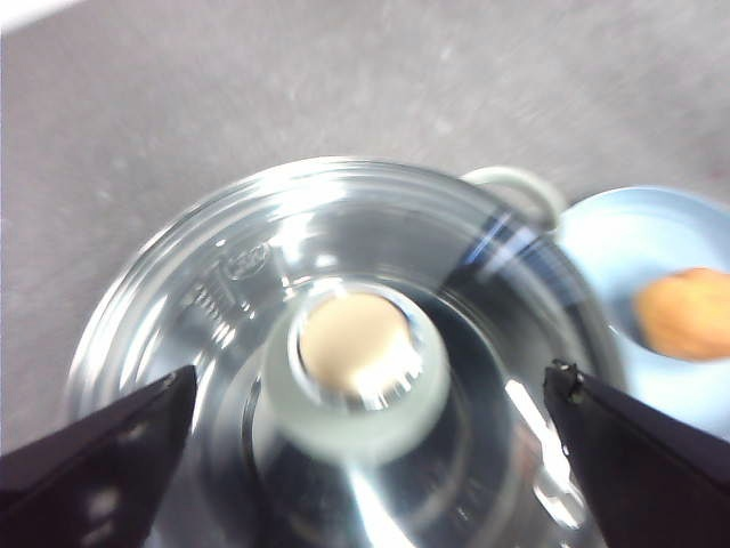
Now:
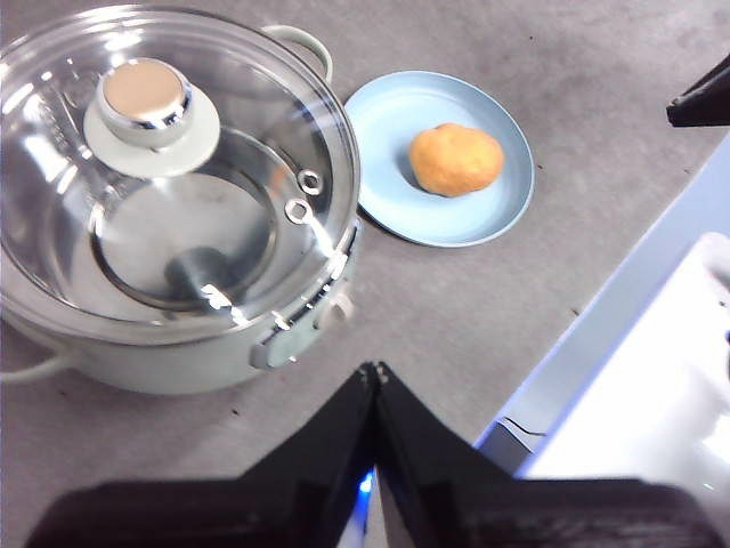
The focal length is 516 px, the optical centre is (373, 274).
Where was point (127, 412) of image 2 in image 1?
out of view
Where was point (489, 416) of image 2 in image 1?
out of view
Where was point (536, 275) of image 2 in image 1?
out of view
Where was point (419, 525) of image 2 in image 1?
on the gripper
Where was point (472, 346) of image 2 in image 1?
out of view
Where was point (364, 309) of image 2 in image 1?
hidden
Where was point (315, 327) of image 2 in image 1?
out of view
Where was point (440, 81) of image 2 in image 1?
[667, 197]
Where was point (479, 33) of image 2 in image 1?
[706, 126]
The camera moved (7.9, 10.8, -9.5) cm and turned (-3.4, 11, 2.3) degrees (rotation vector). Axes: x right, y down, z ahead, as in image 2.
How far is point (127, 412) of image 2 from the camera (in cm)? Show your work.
In image 1: out of view, so can't triangulate
Depth by eye ≈ 38.8 cm
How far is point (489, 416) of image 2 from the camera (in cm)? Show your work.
In image 1: out of view, so can't triangulate
Depth by eye ≈ 43.3 cm
